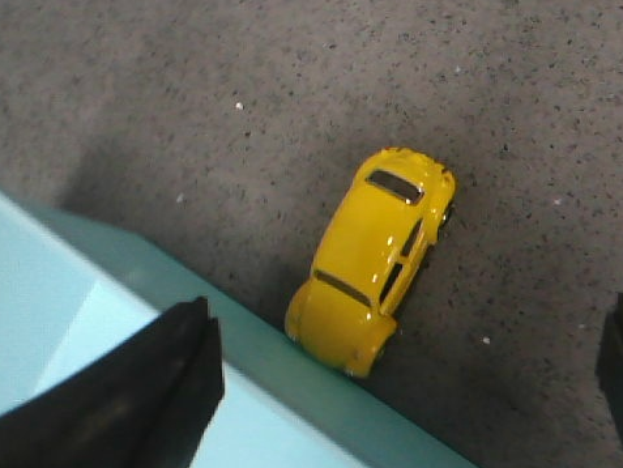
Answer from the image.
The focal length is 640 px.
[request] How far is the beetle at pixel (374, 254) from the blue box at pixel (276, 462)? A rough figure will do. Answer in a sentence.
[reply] The vector from the beetle to the blue box has a length of 0.12 metres.
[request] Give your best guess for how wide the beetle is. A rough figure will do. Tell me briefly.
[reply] In reality, the beetle is 0.05 metres wide.
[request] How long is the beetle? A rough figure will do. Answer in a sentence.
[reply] From one end to the other, the beetle is roughly 0.11 metres.
